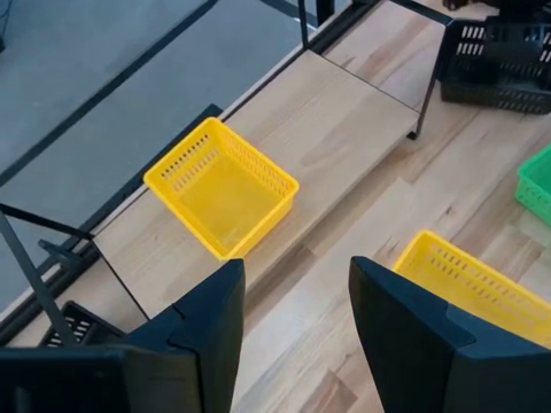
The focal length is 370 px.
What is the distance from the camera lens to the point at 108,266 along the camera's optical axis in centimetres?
50.4

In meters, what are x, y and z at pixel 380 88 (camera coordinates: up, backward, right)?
(0.173, -0.551, 0.153)

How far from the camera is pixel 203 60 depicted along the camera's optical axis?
1905mm

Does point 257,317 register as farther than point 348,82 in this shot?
No

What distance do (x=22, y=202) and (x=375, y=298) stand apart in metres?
2.059

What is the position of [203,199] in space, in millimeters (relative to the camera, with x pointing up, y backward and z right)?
(9, -471, -92)

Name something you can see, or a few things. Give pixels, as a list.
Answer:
- black basket [511,67]

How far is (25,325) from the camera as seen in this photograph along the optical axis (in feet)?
1.588

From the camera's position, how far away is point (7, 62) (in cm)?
222.8

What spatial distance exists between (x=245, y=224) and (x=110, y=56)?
2.039 meters

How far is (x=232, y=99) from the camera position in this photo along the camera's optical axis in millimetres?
1756

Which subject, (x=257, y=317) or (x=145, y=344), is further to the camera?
(x=257, y=317)

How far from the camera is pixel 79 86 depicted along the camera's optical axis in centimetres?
200.6

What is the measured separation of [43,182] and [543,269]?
6.458ft

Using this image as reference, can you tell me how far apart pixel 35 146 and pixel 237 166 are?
185.8 centimetres

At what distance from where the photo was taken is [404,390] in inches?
2.95

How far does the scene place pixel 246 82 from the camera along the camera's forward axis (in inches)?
70.35

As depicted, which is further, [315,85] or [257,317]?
[315,85]
